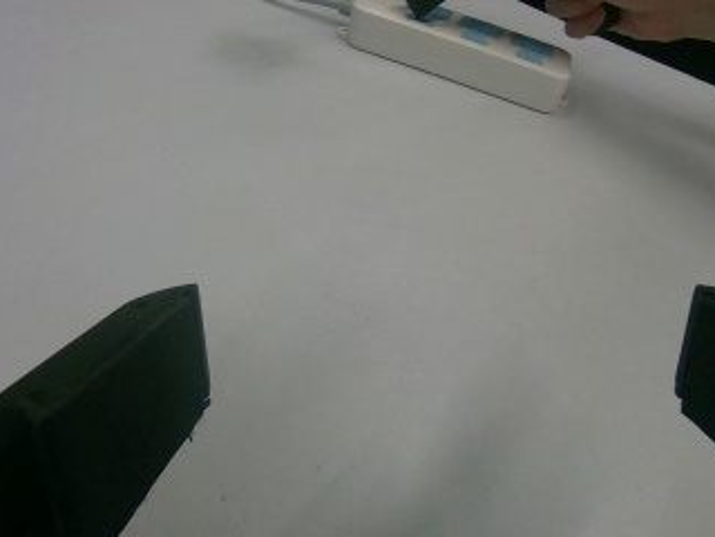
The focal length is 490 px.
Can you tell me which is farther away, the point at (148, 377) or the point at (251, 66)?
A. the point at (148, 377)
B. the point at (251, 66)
B

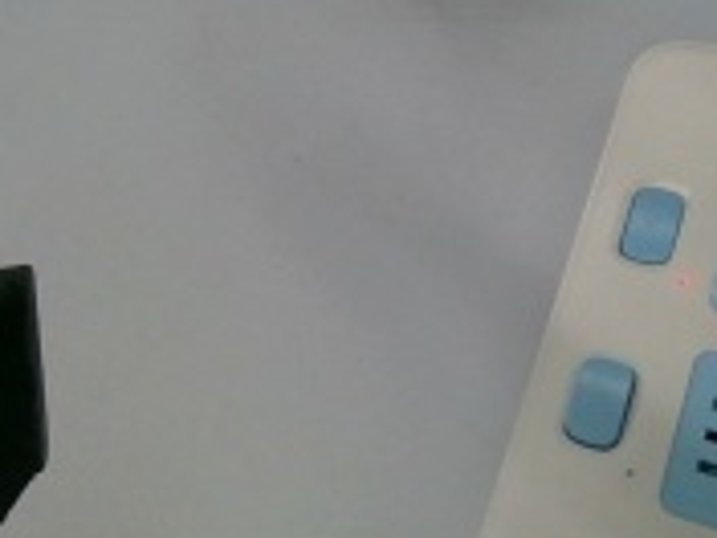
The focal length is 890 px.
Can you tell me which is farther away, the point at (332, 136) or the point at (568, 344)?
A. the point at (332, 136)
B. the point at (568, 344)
A

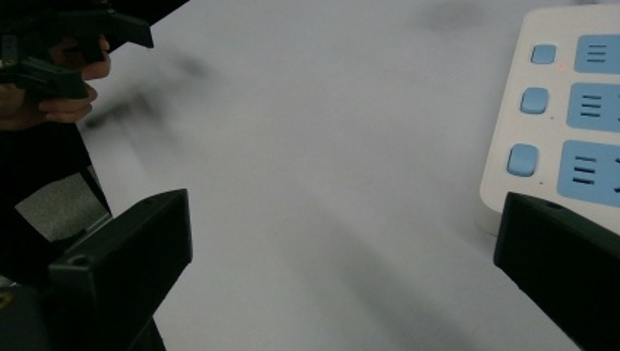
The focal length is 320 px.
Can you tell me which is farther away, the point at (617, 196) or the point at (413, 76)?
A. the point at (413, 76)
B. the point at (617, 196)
A

